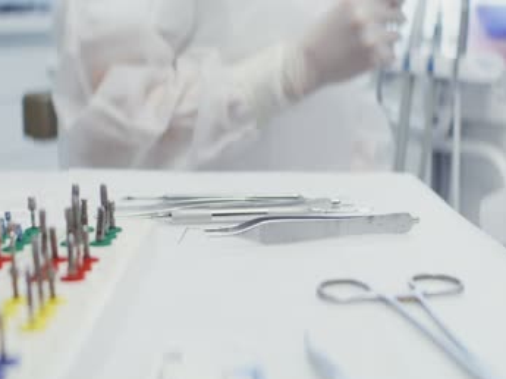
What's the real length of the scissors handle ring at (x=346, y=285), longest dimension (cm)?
about 3.0 cm
